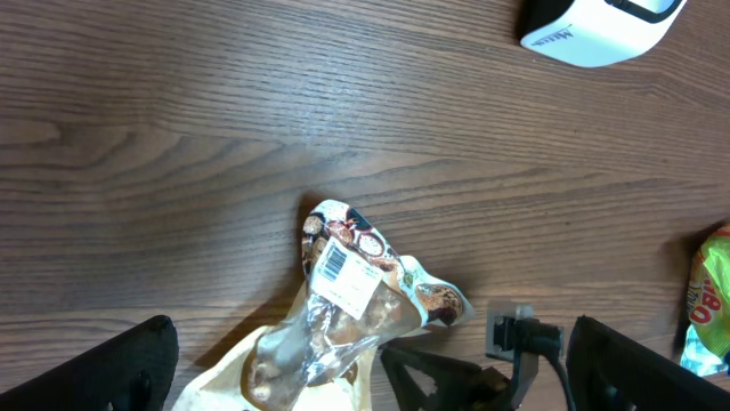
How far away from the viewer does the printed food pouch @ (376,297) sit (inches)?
The camera is 10.5 inches from the printed food pouch @ (376,297).

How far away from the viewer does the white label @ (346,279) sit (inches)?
The camera is 10.2 inches from the white label @ (346,279).

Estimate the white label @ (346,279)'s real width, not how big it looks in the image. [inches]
roughly 1.8 inches

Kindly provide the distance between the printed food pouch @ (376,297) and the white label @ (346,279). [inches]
I'd say 1.1 inches.

